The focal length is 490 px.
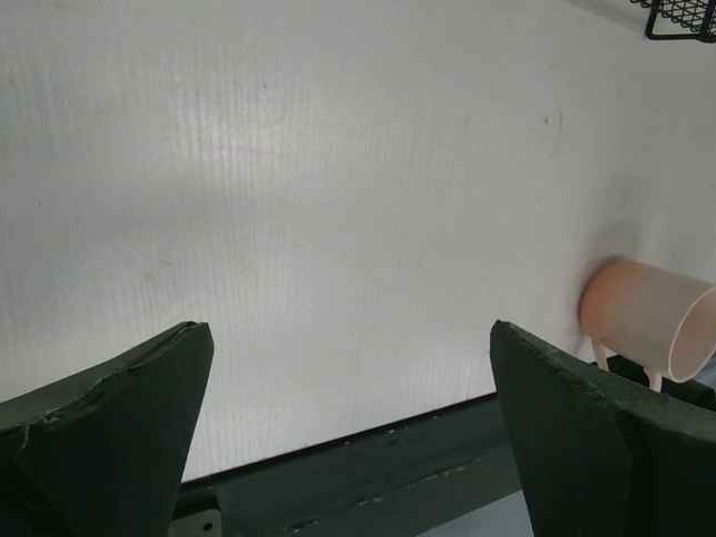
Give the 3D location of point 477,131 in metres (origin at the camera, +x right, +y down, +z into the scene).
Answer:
(0.081, -0.093, 0.330)

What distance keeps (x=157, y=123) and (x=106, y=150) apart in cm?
2.6

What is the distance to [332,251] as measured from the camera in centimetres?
30.2

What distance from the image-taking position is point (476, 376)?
410 mm

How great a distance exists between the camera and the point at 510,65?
0.33 metres

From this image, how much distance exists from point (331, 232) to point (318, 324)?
0.06 metres

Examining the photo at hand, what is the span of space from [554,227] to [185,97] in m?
0.30

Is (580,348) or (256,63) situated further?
(580,348)

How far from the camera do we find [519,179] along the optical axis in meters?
0.36

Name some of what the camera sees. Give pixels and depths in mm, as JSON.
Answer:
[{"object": "pink ceramic mug", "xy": [650, 319], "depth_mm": 399}, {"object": "large flat white matte table", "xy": [207, 168], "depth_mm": 249}]

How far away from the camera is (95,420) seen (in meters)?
0.08

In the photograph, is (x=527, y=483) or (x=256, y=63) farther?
(x=256, y=63)

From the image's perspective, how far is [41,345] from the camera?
0.773 feet

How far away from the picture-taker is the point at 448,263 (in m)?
0.35

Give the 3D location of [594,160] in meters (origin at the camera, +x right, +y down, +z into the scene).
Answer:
(0.197, -0.090, 0.402)

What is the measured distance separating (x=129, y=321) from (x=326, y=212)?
0.411ft

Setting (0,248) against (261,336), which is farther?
(261,336)

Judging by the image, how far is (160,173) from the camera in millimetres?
239
